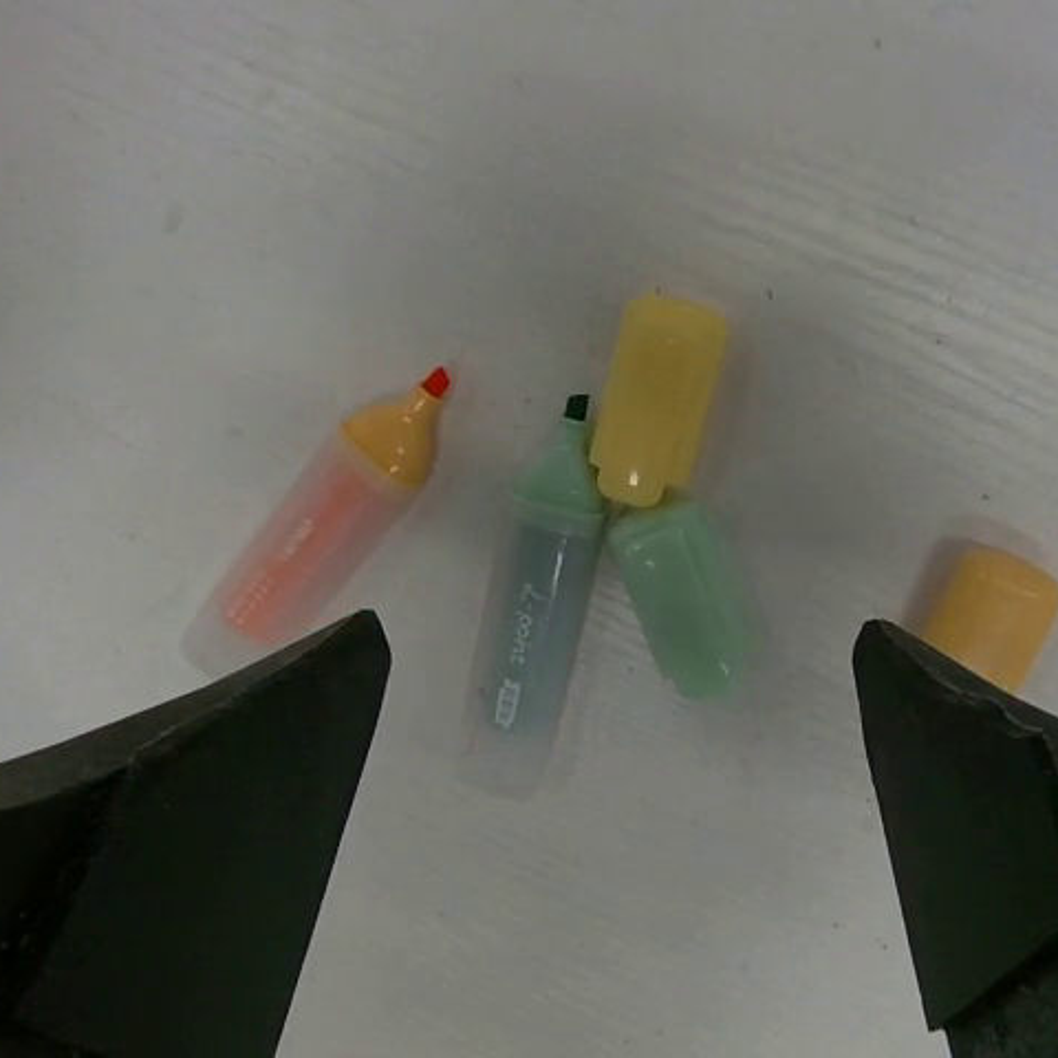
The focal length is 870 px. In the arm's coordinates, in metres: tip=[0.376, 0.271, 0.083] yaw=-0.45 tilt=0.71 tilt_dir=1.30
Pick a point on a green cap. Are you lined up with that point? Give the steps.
Green cap: pixel (671, 556)
Where the gripper would land, going straight down: (661, 574)
Offset right in the picture ≈ 0.002 m
Offset up in the picture ≈ 0.004 m
Picture right, in the arm's axes = (cos(yaw), sin(yaw)) = (cos(-0.45), sin(-0.45)) = (0.900, -0.435)
Picture up, in the arm's axes = (-sin(yaw), cos(yaw)) = (0.435, 0.900)
Move = offset right · picture right + offset up · picture up = 0.002 · (0.900, -0.435) + 0.004 · (0.435, 0.900) = (0.004, 0.003) m
New position = tip + move = (0.376, 0.271) + (0.004, 0.003) = (0.380, 0.274) m
Length of the move = √(0.004² + 0.003²) = 0.005 m
Lined up (within 0.02 m)? 0.005 < 0.02, so yes
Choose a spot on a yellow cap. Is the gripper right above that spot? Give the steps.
Yellow cap: pixel (666, 364)
Where the gripper would land, going straight down: (661, 574)
Offset right in the picture ≈ 0.002 m
Offset up in the picture ≈ 0.046 m
Picture right, in the arm's axes = (cos(yaw), sin(yaw)) = (cos(-0.45), sin(-0.45)) = (0.900, -0.435)
Picture up, in the arm's axes = (-sin(yaw), cos(yaw)) = (0.435, 0.900)
Move = offset right · picture right + offset up · picture up = 0.002 · (0.900, -0.435) + 0.046 · (0.435, 0.900) = (0.022, 0.041) m
New position = tip + move = (0.376, 0.271) + (0.022, 0.041) = (0.398, 0.312) m
Length of the move = √(0.022² + 0.041²) = 0.047 m
Lined up (within 0.02 m)? 0.047 ≥ 0.02, so no
